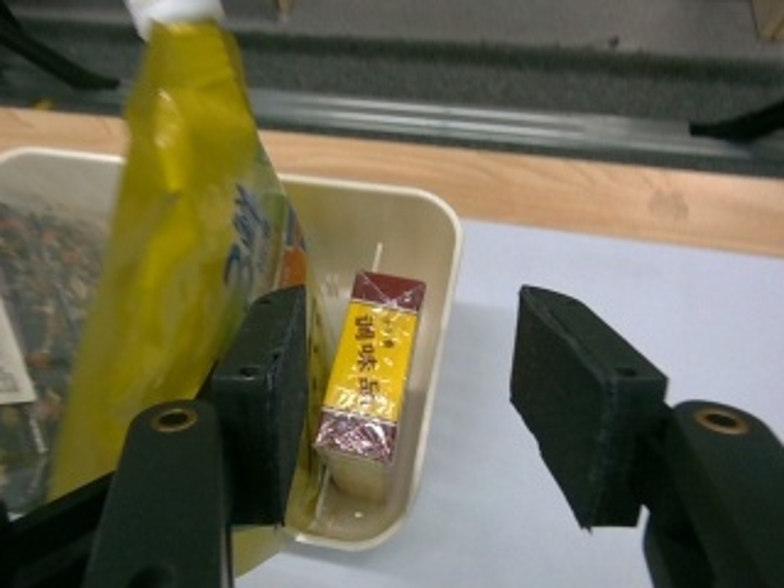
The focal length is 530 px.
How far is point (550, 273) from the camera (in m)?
0.305
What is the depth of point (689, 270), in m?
0.298
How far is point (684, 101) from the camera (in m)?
1.127
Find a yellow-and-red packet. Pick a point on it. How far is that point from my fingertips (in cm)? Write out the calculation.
Where the fingertips would meet: pixel (408, 334), depth ≈ 11.2 cm
Yellow-and-red packet: pixel (380, 329), depth ≈ 16.4 cm
Ahead = object depth − fingertip depth = 16.4 − 11.2 = 5.2 cm
Right of the fingertips ≈ -0.4 cm
Down from the fingertips ≈ 0.2 cm
Total distance = √(ahead² + right² + down²) = √(5.2² + (-0.4)² + 0.2²) = 5.2 cm
